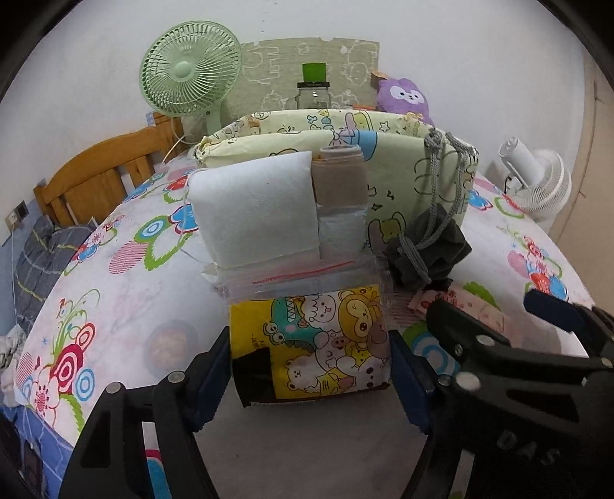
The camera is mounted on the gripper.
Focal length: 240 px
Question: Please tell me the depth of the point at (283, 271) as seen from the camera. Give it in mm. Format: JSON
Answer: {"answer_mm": 141}

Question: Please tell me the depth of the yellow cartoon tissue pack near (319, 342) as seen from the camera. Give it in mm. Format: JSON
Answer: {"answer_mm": 97}

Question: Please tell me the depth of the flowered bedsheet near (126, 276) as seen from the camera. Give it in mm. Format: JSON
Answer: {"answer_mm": 184}

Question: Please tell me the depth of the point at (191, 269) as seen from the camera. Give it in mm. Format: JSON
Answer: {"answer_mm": 188}

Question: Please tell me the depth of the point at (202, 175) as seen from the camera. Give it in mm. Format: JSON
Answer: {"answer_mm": 110}

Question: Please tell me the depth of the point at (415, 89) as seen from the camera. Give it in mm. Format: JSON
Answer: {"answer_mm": 434}

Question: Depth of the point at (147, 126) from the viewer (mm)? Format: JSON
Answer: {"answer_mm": 496}

